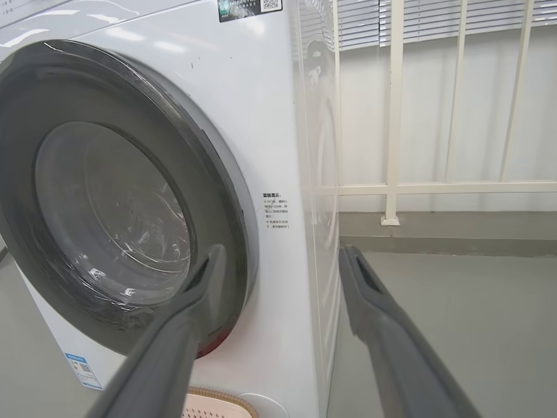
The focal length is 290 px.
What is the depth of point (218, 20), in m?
0.285
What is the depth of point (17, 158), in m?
0.425
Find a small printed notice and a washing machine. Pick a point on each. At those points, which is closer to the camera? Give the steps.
Small printed notice: at (274, 203), depth ≈ 35.1 cm
Washing machine: at (142, 106), depth ≈ 31.2 cm
Comparison: 31.2 < 35.1
Answer: washing machine
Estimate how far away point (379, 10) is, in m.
1.006
